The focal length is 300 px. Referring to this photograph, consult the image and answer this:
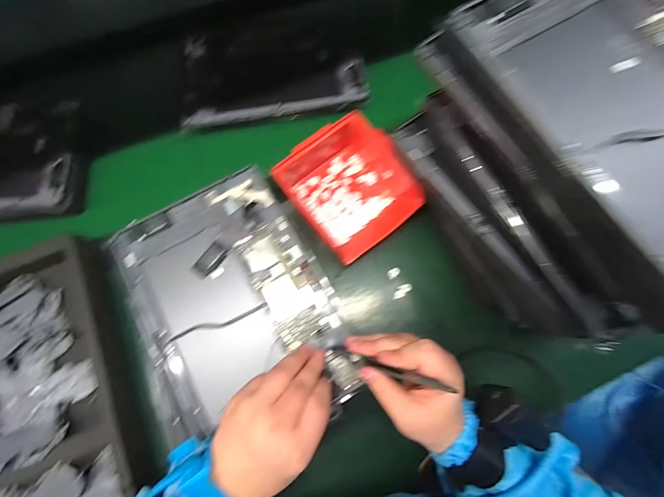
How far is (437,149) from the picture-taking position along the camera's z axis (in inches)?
11.69

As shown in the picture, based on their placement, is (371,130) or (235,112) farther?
(235,112)

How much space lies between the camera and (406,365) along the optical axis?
0.24 metres

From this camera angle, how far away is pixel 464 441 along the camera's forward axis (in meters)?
0.25

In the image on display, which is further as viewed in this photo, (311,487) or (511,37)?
(311,487)

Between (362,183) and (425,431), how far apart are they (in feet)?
0.92

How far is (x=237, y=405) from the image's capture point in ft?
0.74

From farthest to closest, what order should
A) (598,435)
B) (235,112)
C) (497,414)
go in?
(598,435) → (235,112) → (497,414)

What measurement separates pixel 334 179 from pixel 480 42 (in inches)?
8.61

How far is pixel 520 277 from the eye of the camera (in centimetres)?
26.7

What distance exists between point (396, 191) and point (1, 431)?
48.0 centimetres

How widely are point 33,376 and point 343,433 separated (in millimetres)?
330

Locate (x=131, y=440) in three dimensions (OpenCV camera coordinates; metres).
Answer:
(-0.195, 0.187, 0.288)

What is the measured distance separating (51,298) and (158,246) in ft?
0.46

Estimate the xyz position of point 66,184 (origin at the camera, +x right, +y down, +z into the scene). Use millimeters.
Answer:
(-331, -80, 369)

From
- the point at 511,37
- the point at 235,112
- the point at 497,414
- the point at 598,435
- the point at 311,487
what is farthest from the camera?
the point at 598,435

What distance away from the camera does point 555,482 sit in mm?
260

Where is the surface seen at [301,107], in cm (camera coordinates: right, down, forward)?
(-4.2, -19.2, 40.3)

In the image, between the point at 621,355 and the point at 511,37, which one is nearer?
the point at 511,37

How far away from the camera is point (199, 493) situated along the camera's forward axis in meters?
0.21

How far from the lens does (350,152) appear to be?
0.40 metres

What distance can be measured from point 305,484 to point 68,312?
12.56 inches

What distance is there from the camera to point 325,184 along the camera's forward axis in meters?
0.39
